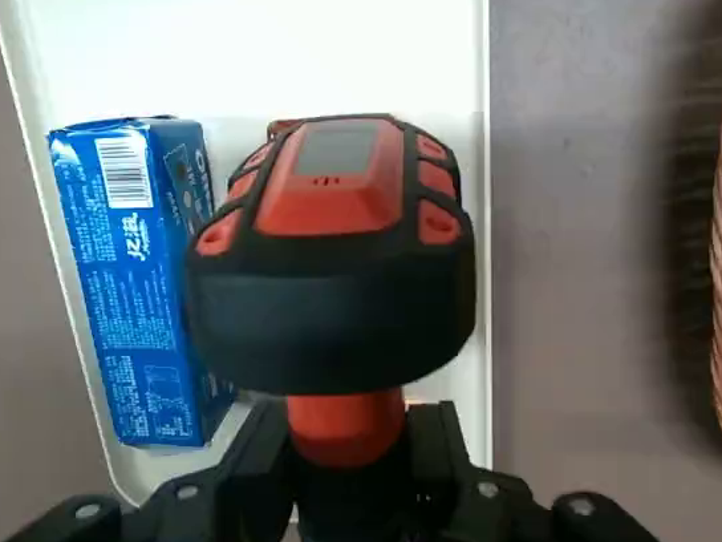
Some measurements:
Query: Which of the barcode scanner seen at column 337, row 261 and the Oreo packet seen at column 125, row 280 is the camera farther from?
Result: the Oreo packet
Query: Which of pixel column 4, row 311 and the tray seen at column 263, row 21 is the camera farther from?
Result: pixel column 4, row 311
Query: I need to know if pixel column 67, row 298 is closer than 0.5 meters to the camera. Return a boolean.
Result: true
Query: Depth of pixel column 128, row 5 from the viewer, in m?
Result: 0.28 meters
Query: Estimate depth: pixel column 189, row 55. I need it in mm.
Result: 284 millimeters
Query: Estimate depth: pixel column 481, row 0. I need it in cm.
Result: 25 centimeters
